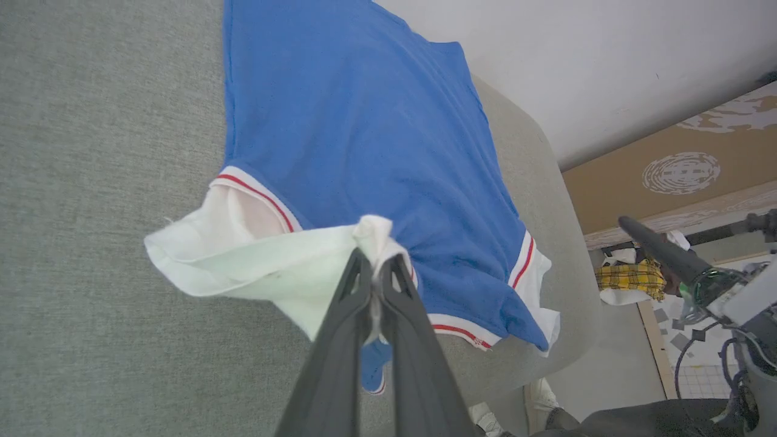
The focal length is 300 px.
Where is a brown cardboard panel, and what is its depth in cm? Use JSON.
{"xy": [668, 182], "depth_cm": 87.2}
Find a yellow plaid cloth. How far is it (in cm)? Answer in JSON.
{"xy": [632, 275], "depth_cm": 125.9}
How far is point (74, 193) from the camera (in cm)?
14.0
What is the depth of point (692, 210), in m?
0.853
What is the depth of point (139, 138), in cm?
16.2
